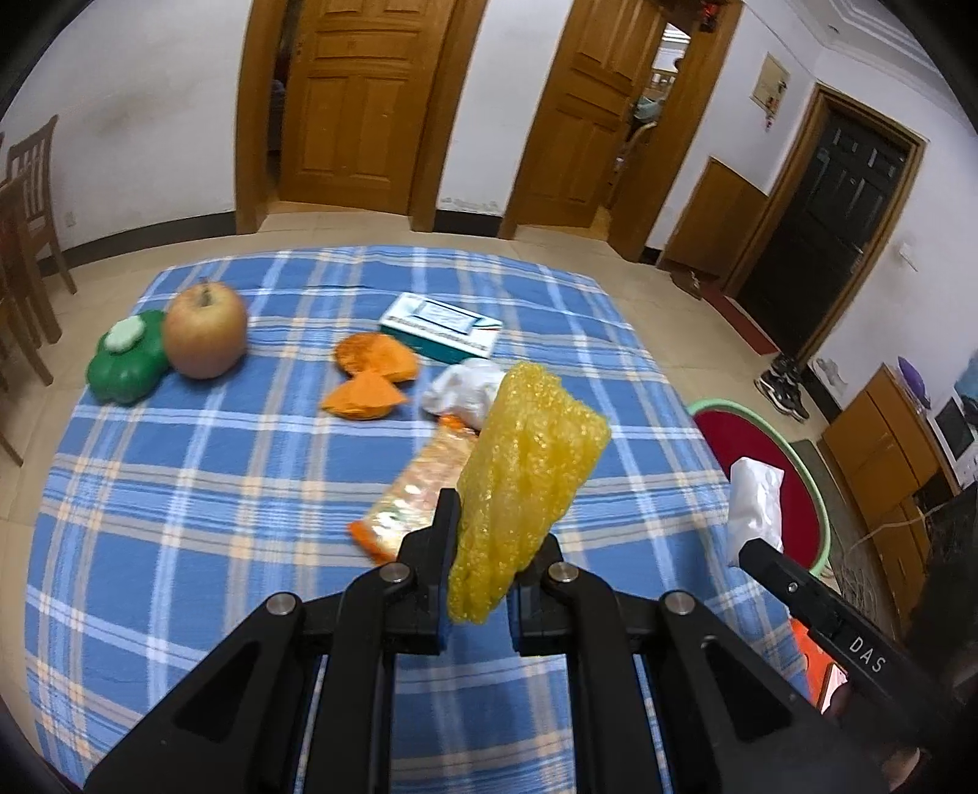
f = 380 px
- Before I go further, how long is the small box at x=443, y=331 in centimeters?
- I make the small box at x=443, y=331 about 9 cm.
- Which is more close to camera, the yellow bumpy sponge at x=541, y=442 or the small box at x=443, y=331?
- The yellow bumpy sponge, I think.
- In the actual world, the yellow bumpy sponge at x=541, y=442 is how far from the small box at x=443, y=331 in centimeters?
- I get 22 cm.
